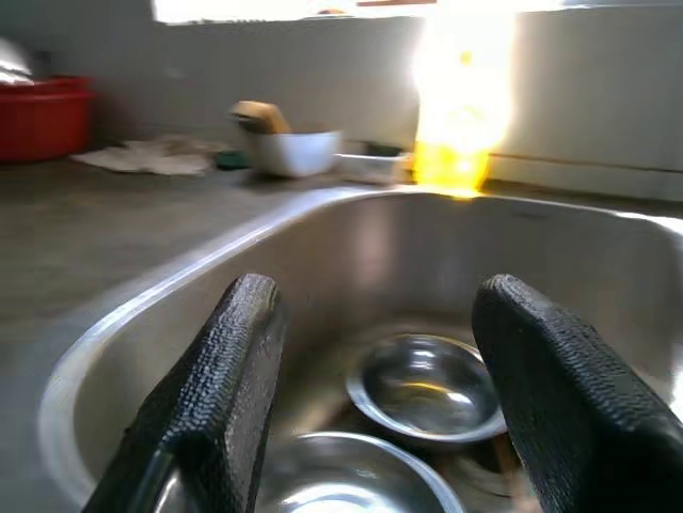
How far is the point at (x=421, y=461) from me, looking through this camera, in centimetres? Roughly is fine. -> 37 cm
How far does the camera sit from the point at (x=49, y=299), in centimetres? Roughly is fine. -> 26 cm
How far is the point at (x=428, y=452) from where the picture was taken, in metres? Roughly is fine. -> 0.39 m
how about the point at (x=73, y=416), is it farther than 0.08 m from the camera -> yep
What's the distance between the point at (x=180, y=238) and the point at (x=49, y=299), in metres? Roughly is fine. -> 0.11 m
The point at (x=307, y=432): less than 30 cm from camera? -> nope
